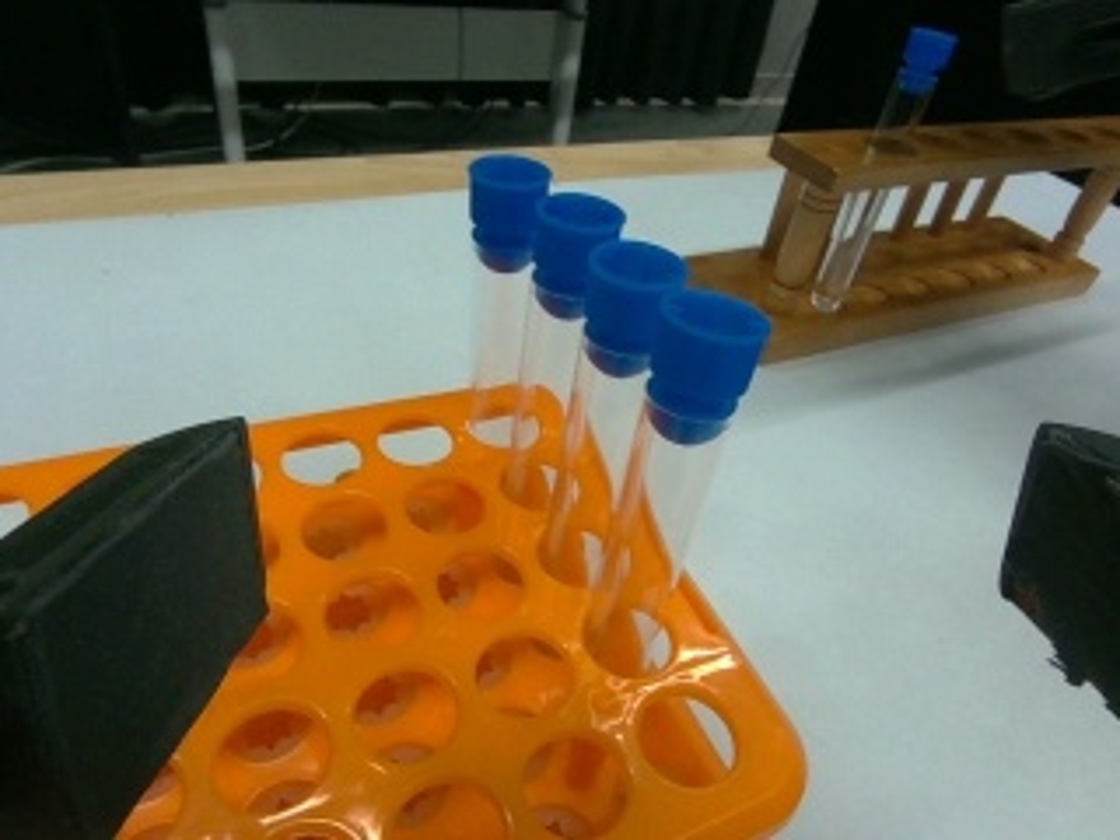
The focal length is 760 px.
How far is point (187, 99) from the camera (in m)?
1.936
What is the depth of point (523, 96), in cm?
228.6
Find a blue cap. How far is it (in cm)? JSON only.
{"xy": [505, 180], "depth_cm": 14.7}
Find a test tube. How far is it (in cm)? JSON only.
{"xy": [715, 327], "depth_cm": 11.1}
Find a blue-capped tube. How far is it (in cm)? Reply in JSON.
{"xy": [638, 271], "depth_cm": 12.8}
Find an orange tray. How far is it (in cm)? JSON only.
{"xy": [418, 715], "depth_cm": 14.0}
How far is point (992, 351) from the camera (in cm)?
35.7
